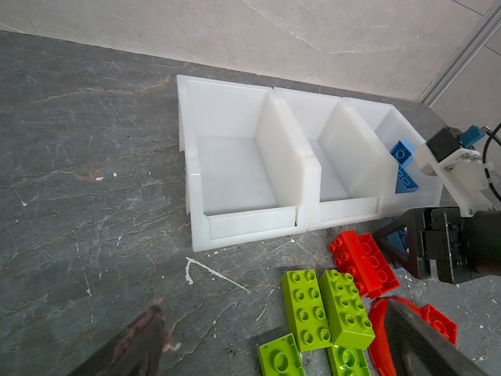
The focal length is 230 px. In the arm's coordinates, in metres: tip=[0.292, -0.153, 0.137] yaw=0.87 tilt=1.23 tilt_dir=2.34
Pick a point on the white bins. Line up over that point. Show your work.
White bins: pixel (252, 225)
Spot straight below the gripper: (231, 371)
Offset right in the image ≈ 0.000 m
Offset up in the image ≈ 0.103 m
Image right, in the arm's axes = (cos(yaw), sin(yaw)) = (cos(0.87), sin(0.87)) = (0.645, 0.764)
Image up, in the arm's axes = (-sin(yaw), cos(yaw)) = (-0.764, 0.645)
Move = offset right × image right + offset up × image up = 0.000 × (0.645, 0.764) + 0.103 × (-0.764, 0.645) = (-0.079, 0.066) m
Target = tip + move = (0.292, -0.153) + (-0.079, 0.066) = (0.213, -0.087) m
Length of the move = √((-0.079)² + 0.066²) = 0.103 m
Lined up to begin with (within 0.02 m)? 0.103 ≥ 0.02, so no
